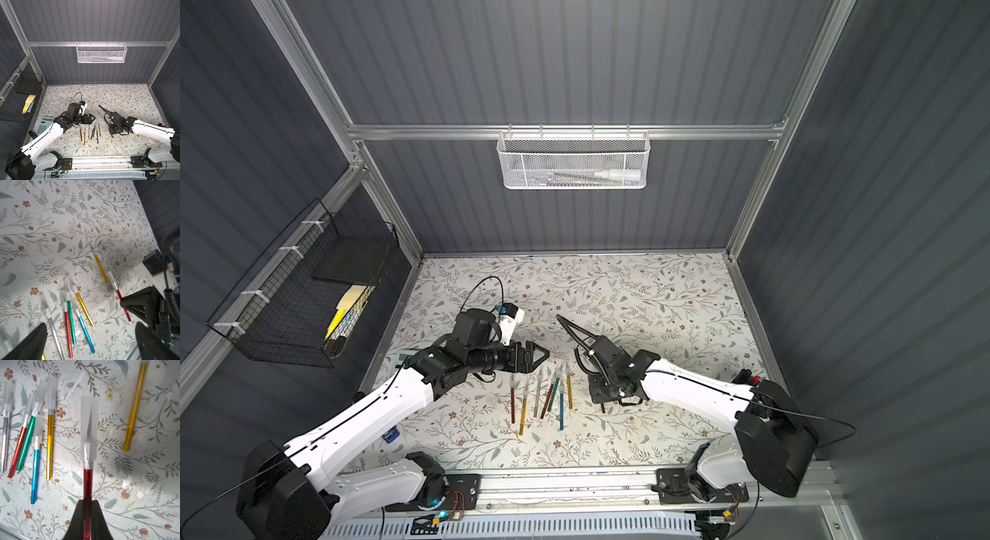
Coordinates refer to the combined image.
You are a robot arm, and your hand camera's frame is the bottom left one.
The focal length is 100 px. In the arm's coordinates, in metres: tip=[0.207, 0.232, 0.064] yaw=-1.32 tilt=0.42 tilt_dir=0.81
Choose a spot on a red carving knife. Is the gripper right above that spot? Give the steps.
Red carving knife: pixel (88, 483)
Going straight down, the gripper lands at: (98, 481)
Offset right in the picture ≈ 0.002 m
Offset up in the picture ≈ 0.026 m
Picture right, in the arm's axes = (cos(yaw), sin(yaw)) = (cos(-1.32), sin(-1.32)) = (0.248, -0.969)
Picture up, in the arm's axes = (-sin(yaw), cos(yaw)) = (0.969, 0.248)
Move = offset right × picture right + offset up × picture up = 0.002 × (0.248, -0.969) + 0.026 × (0.969, 0.248) = (0.026, 0.005) m
Goal = tip + move = (0.207, 0.232) + (0.026, 0.005) = (0.233, 0.237) m
Distance to move = √(0.026² + 0.005²) = 0.026 m
Lined up (within 0.02 m)? 0.026 ≥ 0.02, so no
